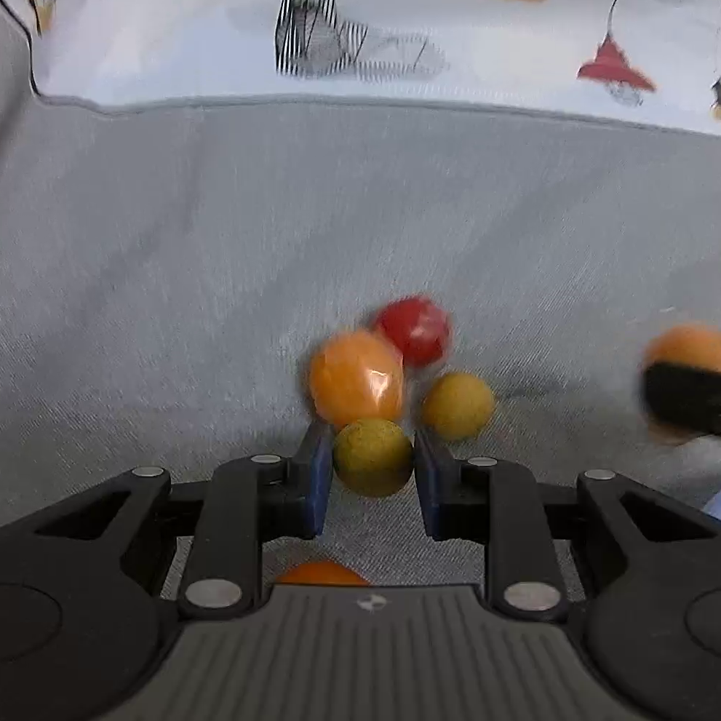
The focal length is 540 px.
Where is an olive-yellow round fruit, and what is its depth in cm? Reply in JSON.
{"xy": [373, 455], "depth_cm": 14.1}
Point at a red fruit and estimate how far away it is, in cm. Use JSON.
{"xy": [415, 329], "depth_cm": 21.6}
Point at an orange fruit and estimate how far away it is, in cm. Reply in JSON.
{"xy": [353, 377], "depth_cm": 19.4}
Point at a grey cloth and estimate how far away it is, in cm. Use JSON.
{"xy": [102, 255], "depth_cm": 23.5}
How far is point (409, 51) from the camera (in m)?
0.36
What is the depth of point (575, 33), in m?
0.39
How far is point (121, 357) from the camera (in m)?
0.21
